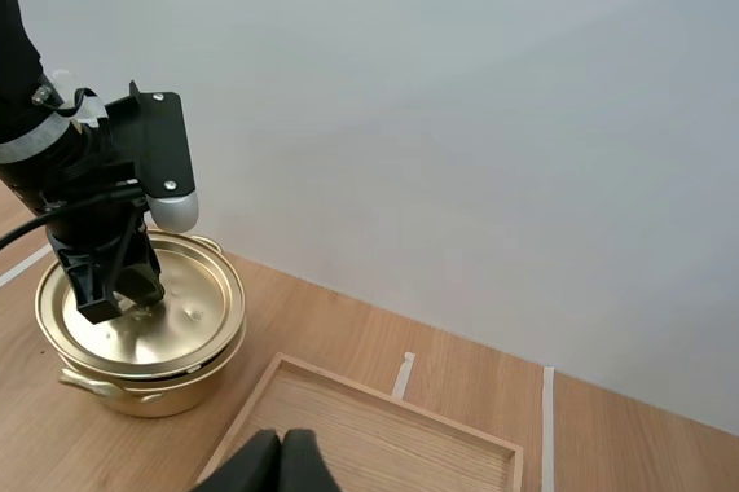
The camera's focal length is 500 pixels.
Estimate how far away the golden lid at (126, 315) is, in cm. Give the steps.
Real span ≈ 16.8 cm
Endpoints: (51, 343), (237, 275)
Span in pixels = √((237 - 51)² + (343 - 275)²) = 198 px
Depth = focal length · real span / span in pixels = 500 · 16.8 / 198 = 42.4 cm
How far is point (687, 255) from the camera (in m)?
0.463
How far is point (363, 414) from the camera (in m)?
0.490
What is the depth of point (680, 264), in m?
0.471
